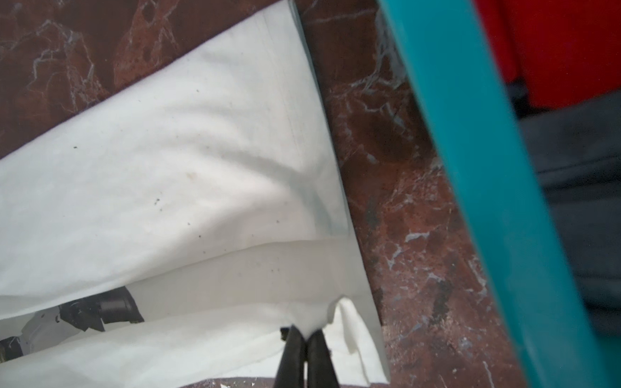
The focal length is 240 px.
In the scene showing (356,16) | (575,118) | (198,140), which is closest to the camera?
(575,118)

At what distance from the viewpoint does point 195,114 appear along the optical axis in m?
0.162

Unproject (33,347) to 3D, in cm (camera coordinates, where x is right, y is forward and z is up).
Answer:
(-28.8, 23.4, -14.9)

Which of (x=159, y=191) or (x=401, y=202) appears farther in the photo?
(x=159, y=191)

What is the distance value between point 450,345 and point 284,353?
13.9 centimetres

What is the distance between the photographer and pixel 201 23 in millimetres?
160

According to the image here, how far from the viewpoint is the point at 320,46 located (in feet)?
0.486

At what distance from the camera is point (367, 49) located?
0.144 metres

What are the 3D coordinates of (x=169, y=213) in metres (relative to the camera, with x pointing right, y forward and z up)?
(-0.108, 0.178, -0.014)

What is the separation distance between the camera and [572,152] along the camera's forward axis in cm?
9.2

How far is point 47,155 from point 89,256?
0.290ft

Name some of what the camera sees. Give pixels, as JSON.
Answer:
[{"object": "dark grey t-shirt", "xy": [589, 212]}]

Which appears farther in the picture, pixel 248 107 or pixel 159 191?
pixel 159 191

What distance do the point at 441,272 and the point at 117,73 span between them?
10.48 inches

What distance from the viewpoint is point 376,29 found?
14.2cm

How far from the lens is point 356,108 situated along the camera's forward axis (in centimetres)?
15.0

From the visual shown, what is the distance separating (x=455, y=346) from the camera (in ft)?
0.520

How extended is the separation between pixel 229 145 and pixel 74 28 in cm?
15.9
